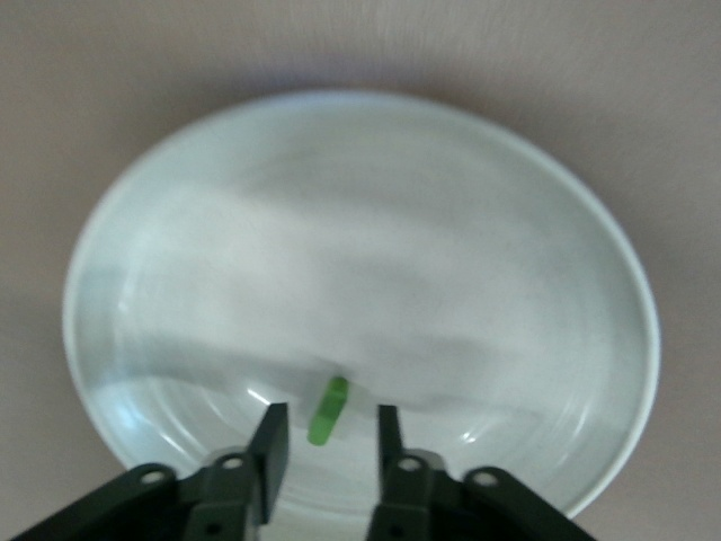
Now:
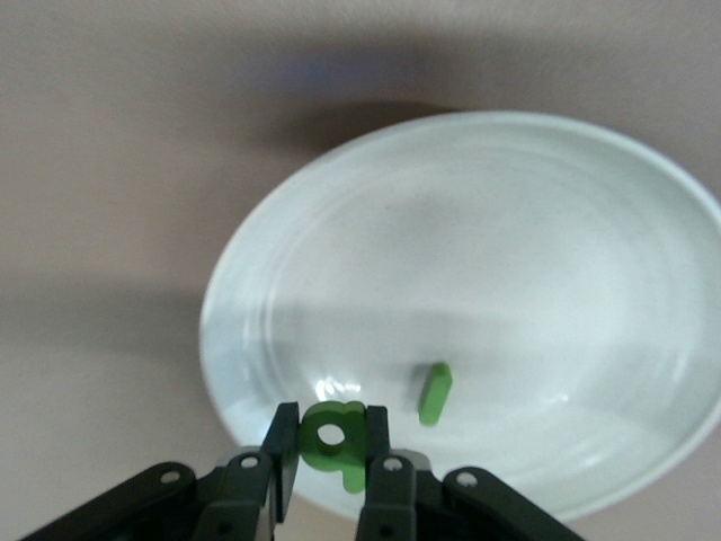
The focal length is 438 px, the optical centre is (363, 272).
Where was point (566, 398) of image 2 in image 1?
[465, 439]
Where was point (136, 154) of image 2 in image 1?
[33, 80]
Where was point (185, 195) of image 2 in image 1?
[84, 138]
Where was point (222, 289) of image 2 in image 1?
[99, 246]
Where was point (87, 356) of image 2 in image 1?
out of view
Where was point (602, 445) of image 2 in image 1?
hidden
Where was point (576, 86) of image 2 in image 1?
[513, 103]
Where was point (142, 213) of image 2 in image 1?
[31, 149]
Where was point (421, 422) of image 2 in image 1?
[309, 440]
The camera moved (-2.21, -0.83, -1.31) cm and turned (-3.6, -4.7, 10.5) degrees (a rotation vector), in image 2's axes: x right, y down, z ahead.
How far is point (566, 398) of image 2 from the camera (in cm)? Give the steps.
In image 1: (465, 439)
Lens distortion: small
With the camera's turn undone = (465, 439) rotated by (3.6, 4.7, -10.5) degrees = (528, 388)
Disparity in x = 528 - 566 = -38 px
Pixels from centre = 528 - 363 = 165 px
Depth = (focal length · move right - pixels from centre · move ahead) / disparity = (438 · (-2.21) - 165 · (-1.31)) / (-38) = (-967.98 - (-216.15)) / (-38) = -751.83 / (-38) = 19.8 cm
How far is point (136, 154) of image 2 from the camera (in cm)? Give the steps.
In image 1: (33, 80)
Lens distortion: small
With the camera's turn undone = (33, 80) rotated by (3.6, 4.7, -10.5) degrees = (49, 118)
Disparity in x = 49 - 136 = -87 px
Pixels from centre = 49 - 363 = -314 px
Depth = (focal length · move right - pixels from centre · move ahead) / disparity = (438 · (-2.21) - (-314) · (-1.31)) / (-87) = (-967.98 - 411.34) / (-87) = -1379.32 / (-87) = 15.9 cm
